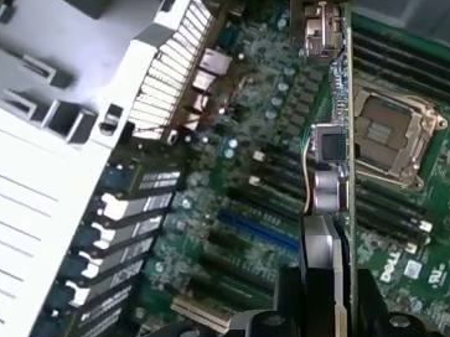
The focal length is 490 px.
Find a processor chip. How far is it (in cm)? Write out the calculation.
Position in the image: (394, 126)
Opposite edges: (378, 177), (402, 96)
Span in the image = √((402 - 378)² + (177 - 96)²) = 84 px
Actual span ≈ 7.2 cm
Distance = focal length · actual span / span in the image = 490 · 7.2 / 84 = 42.0 cm
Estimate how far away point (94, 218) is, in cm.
31.9
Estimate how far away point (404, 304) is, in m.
0.400
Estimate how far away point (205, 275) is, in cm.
41.6
